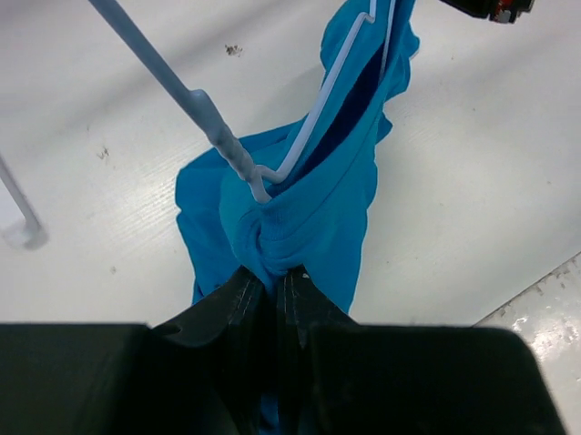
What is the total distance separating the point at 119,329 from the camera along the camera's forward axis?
0.03m

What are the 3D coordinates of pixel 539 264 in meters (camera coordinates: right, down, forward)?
(0.306, 0.058, 0.435)

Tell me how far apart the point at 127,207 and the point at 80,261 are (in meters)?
0.08

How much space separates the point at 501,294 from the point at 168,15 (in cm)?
52.9

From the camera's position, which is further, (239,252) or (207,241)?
(207,241)

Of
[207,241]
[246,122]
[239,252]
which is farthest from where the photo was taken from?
[246,122]

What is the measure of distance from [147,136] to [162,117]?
2.8cm

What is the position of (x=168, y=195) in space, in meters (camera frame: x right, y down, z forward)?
(-0.144, -0.026, 0.418)

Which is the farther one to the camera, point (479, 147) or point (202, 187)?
point (479, 147)

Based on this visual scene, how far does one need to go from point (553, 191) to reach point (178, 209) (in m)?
0.46

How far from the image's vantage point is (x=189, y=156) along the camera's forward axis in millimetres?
422

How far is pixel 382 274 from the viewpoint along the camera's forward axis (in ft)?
1.39

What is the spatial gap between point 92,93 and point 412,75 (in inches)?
15.30

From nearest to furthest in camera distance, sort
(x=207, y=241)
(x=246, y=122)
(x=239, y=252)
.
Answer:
1. (x=239, y=252)
2. (x=207, y=241)
3. (x=246, y=122)

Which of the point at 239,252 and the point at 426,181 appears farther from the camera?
the point at 426,181

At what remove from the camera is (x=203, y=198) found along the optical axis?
389 mm

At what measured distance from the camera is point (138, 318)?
408mm

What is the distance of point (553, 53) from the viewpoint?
451mm

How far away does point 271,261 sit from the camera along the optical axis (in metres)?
0.12

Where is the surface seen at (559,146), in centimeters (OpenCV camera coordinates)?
(33.7, -8.9, 44.5)

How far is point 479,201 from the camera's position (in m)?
0.44

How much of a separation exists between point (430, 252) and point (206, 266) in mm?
264

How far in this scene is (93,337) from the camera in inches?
1.29
